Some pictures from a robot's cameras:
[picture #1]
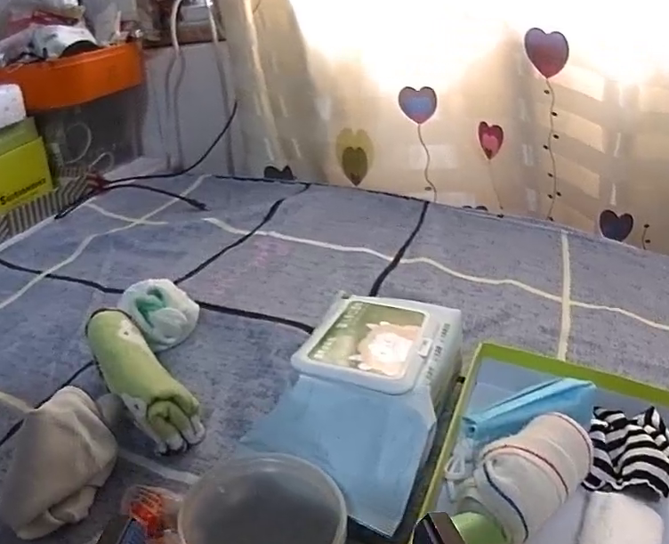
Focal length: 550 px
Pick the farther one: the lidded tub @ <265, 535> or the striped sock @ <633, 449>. striped sock
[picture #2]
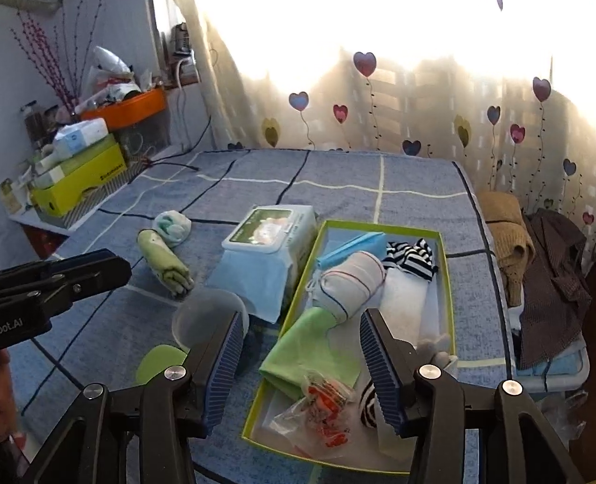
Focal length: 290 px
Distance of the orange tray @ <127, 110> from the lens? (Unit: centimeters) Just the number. 65.9
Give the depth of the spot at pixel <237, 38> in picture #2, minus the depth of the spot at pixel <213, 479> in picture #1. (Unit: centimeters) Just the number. 35.7
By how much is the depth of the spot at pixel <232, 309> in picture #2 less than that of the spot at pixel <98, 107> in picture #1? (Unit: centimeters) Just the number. 58.1
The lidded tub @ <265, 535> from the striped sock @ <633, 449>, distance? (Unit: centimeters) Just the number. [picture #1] 21.1
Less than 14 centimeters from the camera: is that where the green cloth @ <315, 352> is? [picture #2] No.
